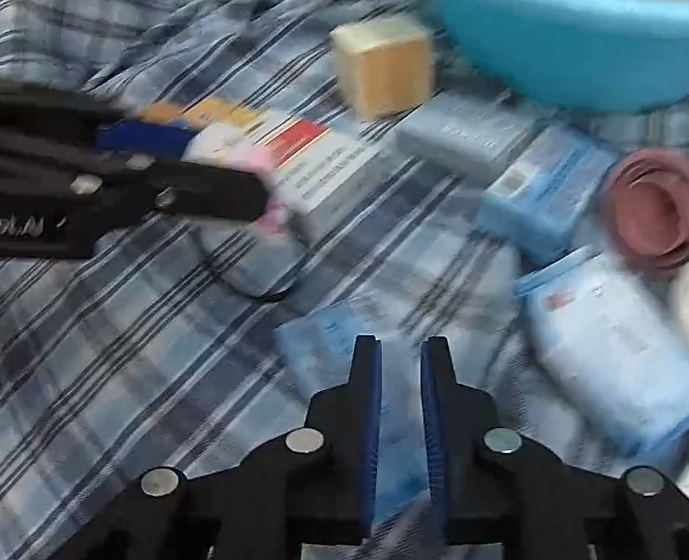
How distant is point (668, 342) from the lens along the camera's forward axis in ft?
0.467

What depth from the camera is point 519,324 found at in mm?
171

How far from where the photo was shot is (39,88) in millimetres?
156

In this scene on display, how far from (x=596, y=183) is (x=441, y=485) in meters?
0.179

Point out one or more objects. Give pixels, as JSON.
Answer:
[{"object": "blue packet", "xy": [320, 337]}]

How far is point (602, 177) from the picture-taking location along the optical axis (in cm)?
20.0

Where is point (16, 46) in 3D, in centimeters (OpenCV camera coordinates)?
(-31.2, -20.0, 31.5)

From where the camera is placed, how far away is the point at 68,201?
0.307 ft

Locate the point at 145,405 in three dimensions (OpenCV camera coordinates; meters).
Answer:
(-0.086, 0.055, 0.186)

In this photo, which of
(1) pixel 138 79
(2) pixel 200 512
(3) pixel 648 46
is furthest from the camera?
(1) pixel 138 79

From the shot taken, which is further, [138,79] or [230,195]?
[138,79]

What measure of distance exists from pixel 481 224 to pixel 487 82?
0.403 feet

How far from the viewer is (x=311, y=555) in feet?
0.463

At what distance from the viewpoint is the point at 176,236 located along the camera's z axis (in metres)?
0.248

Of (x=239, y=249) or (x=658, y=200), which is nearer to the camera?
(x=658, y=200)

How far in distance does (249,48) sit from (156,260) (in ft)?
0.659

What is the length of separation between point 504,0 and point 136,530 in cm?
22.4

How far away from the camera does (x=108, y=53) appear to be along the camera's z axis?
416 mm
